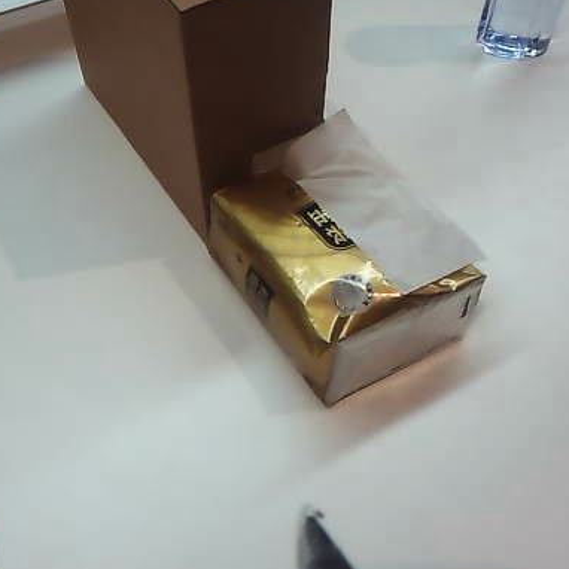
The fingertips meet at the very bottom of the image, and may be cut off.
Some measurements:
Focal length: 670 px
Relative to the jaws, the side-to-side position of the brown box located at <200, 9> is 0.3cm to the right.
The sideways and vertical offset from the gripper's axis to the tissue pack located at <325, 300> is 6.8cm to the right and 10.3cm down.
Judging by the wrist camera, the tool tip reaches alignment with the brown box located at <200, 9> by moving up.
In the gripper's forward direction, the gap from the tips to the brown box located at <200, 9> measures 28.5cm.
